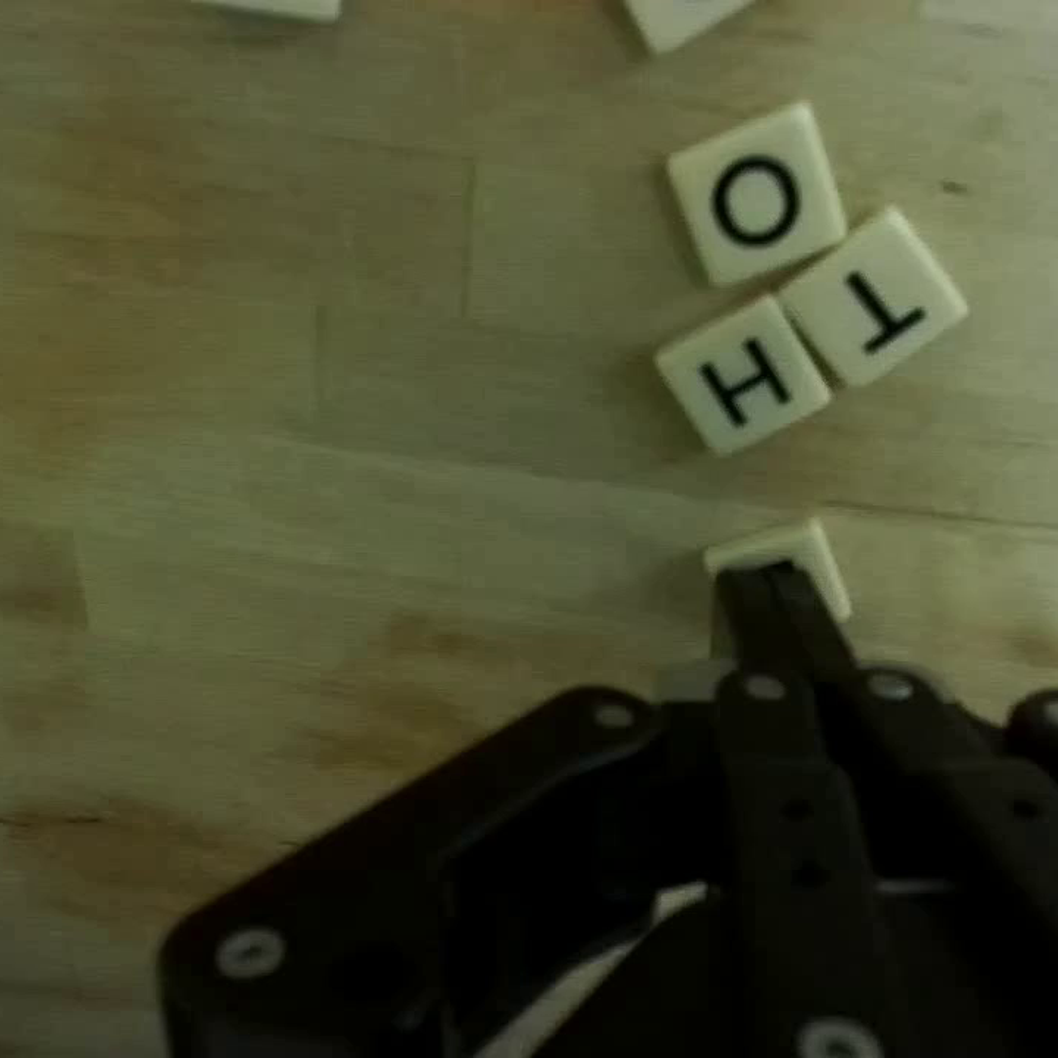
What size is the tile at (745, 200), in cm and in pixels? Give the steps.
Real size ~ 1.9 cm
Edges: (688, 222), (831, 169)
Size in pixels = sqrt((831 - 688)**2 + (222 - 169)**2) = 153 px
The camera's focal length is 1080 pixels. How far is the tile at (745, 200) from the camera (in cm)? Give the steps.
Depth = focal length * real size / size in pixels = 1080 * 1.9 / 153 = 13.4 cm
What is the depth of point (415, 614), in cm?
18.5
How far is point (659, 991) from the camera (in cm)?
8.4
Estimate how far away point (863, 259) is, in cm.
14.1
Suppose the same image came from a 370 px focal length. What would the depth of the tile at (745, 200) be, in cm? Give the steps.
Depth = focal length * real size / size in pixels = 370 * 1.9 / 153 = 4.6 cm
